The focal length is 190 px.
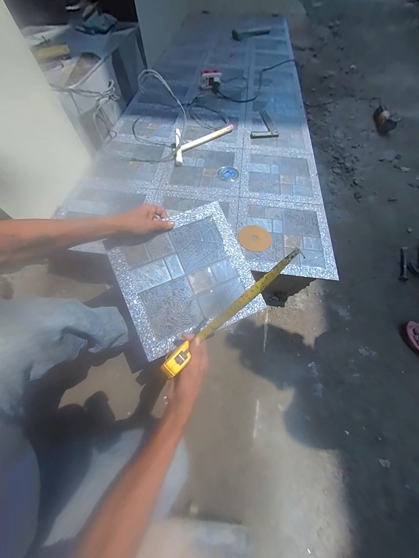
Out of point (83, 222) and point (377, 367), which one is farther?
point (377, 367)

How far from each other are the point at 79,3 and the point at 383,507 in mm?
2739

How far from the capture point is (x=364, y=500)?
499mm

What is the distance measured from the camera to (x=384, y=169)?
1.089 m

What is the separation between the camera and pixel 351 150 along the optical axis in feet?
3.719

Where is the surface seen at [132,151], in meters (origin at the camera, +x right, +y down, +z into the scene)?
(-0.324, -0.542, 0.815)

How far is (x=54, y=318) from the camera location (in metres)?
0.280

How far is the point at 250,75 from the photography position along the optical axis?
1.130 m

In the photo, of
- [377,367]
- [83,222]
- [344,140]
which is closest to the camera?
[83,222]

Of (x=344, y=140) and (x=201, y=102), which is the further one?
(x=344, y=140)

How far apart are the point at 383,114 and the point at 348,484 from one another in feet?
6.301

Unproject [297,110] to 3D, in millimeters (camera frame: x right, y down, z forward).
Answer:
(449, -856, 978)

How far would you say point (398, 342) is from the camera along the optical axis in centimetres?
66.0

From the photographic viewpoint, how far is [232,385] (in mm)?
607

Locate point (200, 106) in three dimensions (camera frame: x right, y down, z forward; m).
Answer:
(-0.046, -0.885, 0.988)

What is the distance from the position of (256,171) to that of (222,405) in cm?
83.4

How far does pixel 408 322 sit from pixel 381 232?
42.4cm

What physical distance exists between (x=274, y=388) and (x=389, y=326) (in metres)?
0.482

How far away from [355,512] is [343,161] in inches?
56.47

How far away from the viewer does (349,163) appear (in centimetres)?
107.7

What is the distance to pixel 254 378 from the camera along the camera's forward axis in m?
0.607

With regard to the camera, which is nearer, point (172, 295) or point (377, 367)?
point (172, 295)

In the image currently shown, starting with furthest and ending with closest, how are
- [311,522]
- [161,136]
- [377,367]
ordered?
[161,136] > [377,367] > [311,522]
